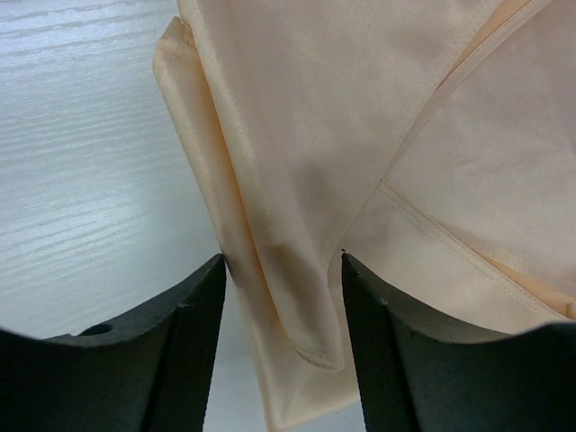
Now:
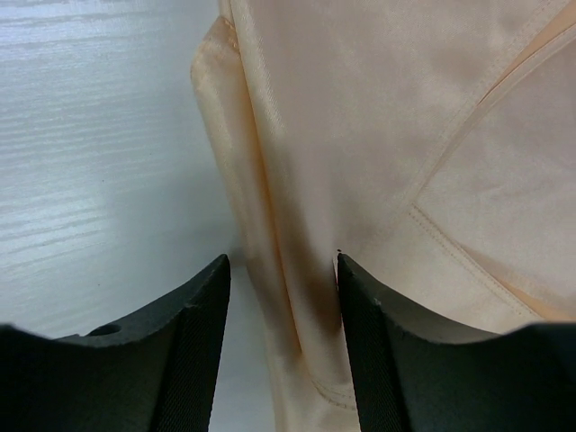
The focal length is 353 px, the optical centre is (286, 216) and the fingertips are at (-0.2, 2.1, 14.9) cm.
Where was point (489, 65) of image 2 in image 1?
[449, 41]
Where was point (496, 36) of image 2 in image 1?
[454, 12]
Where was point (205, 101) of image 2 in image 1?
[168, 94]
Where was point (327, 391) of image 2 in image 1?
[305, 352]
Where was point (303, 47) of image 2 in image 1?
[258, 37]
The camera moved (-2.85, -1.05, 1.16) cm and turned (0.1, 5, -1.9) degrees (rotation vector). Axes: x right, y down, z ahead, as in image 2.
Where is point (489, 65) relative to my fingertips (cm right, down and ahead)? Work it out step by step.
Match in image 1: (449, 41)
Lens distortion: small
Corrected for the turn = (449, 41) rotated by (-0.1, -5, 1.9) degrees = (418, 53)
Parallax in x = 418 − 489 = -71 px
Pixels from centre = 418 − 286 = 132 px
Depth = (focal length × move right − pixels from centre × move ahead) / parallax = (353 × (-2.85) − 132 × 1.16) / (-71) = (-1006.05 − 153.12) / (-71) = -1159.17 / (-71) = 16.3 cm
Right of the camera ≈ 9.5 cm
Down from the camera ≈ -7.1 cm
From the fingertips = (right, down, depth) − fingertips = (9.5, -7.1, 16.3) − (-0.2, 2.1, 14.9) = (9.7, -9.2, 1.4) cm
Would the fingertips close on that exact spot? no
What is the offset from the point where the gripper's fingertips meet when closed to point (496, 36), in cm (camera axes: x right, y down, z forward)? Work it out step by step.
Match in image 1: (454, 12)
Lens distortion: small
Corrected for the turn = (454, 12) rotated by (-0.1, -5, 1.9) degrees = (424, 25)
Parallax in x = 424 − 496 = -72 px
Pixels from centre = 424 − 286 = 138 px
Depth = (focal length × move right − pixels from centre × move ahead) / parallax = (353 × (-2.85) − 138 × 1.16) / (-72) = (-1006.05 − 160.08) / (-72) = -1166.13 / (-72) = 16.2 cm
Right of the camera ≈ 9.8 cm
Down from the camera ≈ -8.4 cm
From the fingertips = (right, down, depth) − fingertips = (9.8, -8.4, 16.2) − (-0.2, 2.1, 14.9) = (10.0, -10.5, 1.3) cm
Would the fingertips close on that exact spot? no
